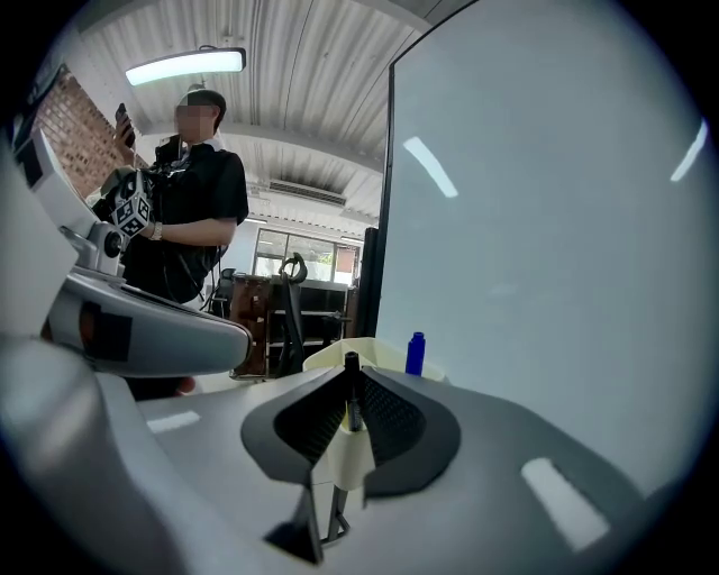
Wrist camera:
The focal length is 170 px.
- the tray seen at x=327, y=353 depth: 0.2 metres
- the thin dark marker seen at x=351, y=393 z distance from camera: 0.1 metres
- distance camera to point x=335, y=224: 4.1 metres
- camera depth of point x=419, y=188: 0.2 metres
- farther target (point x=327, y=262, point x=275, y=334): Point x=327, y=262
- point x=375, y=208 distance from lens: 3.6 metres
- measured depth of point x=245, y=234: 3.7 metres
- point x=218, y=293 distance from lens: 2.1 metres
